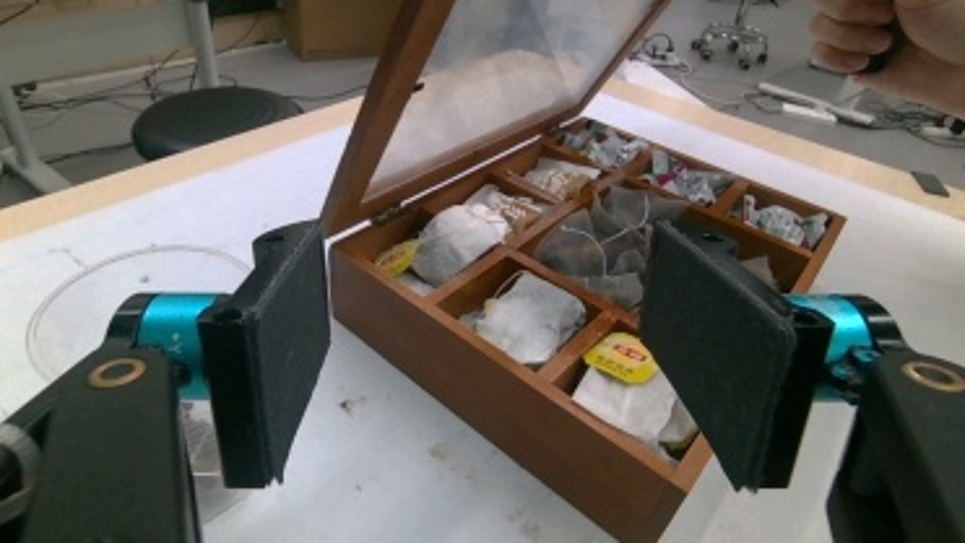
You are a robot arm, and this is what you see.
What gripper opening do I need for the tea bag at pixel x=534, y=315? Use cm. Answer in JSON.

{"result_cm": 3.6}

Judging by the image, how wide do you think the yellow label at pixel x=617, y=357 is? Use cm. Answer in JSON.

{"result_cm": 2.5}

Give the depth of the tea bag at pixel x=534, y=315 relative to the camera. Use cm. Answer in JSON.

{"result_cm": 25.9}

